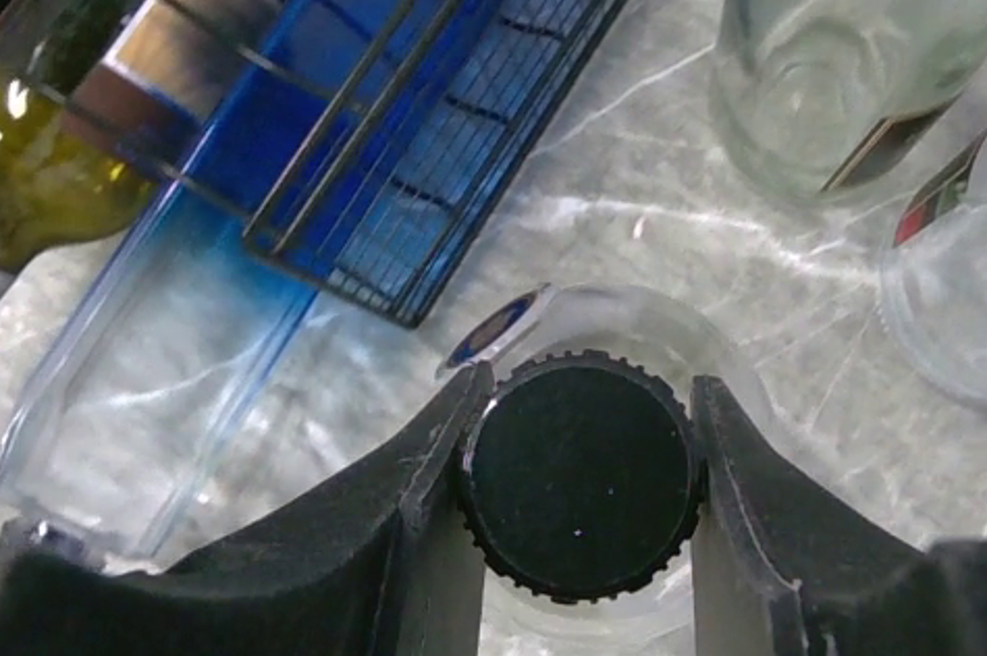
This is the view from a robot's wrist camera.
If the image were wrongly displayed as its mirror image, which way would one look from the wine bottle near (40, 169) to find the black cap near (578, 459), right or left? left
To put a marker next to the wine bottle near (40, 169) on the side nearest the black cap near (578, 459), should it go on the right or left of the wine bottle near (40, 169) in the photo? right
